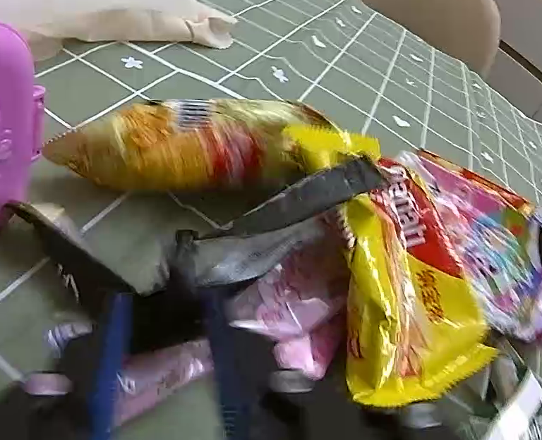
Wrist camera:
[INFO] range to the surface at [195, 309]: 11.7 centimetres
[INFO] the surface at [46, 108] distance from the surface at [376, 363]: 18.6 centimetres
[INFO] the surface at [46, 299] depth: 13.0 centimetres
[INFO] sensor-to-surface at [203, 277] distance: 12.2 centimetres
